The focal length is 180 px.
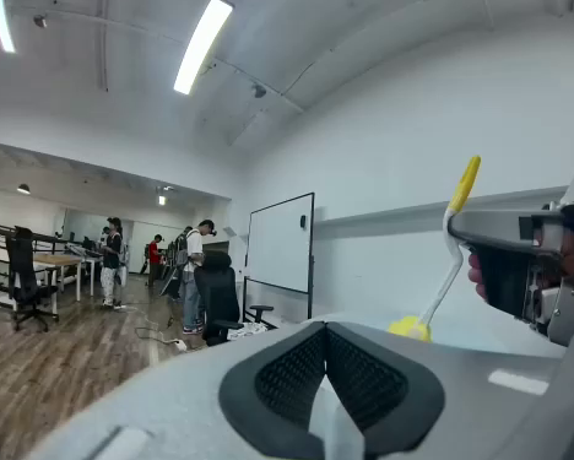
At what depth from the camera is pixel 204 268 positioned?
168.9cm

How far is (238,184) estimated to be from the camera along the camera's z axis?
3691mm

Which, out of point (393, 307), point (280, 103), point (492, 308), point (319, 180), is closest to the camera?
point (492, 308)

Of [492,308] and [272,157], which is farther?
[272,157]

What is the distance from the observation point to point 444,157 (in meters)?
0.959

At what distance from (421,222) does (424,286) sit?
49.4 cm

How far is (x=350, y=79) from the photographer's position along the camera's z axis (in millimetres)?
1815

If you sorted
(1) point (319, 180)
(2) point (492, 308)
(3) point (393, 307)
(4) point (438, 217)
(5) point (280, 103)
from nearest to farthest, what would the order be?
(2) point (492, 308)
(4) point (438, 217)
(3) point (393, 307)
(1) point (319, 180)
(5) point (280, 103)

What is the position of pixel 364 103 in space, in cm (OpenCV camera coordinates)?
(76.1, -134.3, 160.7)

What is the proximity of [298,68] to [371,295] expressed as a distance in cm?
275.6

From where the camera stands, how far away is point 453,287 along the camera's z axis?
0.924 metres

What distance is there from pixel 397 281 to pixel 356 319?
50.4cm

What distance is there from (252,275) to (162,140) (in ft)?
8.931

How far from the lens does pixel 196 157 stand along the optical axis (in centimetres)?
320.0

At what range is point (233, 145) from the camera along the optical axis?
3543 millimetres

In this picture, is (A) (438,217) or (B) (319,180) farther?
(B) (319,180)

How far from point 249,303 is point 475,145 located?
3.585m

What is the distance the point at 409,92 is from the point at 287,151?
5.748ft

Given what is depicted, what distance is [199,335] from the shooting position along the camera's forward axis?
2.433 metres

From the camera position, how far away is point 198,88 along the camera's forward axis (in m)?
2.341

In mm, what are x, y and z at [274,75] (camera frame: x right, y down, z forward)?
(-257, -2046, 2089)

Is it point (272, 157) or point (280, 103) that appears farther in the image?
point (272, 157)

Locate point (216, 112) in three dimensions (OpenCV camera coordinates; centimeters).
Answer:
(-124.6, -194.7, 282.1)
